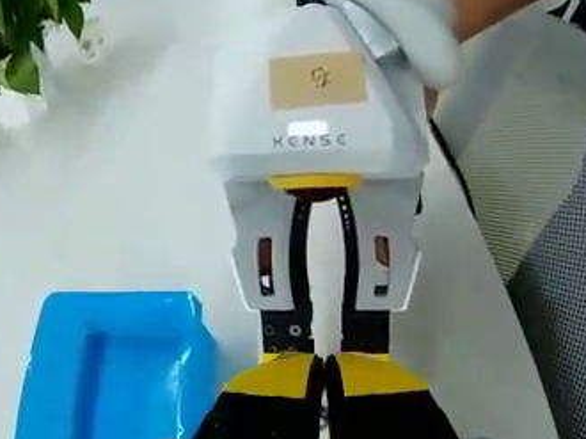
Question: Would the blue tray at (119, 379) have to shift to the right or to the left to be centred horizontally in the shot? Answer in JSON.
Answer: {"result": "right"}

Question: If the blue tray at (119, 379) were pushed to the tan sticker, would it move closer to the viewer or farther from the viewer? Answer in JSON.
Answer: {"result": "closer"}

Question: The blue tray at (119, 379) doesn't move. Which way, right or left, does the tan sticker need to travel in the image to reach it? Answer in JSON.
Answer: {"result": "left"}

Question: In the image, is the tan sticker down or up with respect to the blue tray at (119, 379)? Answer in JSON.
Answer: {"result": "up"}

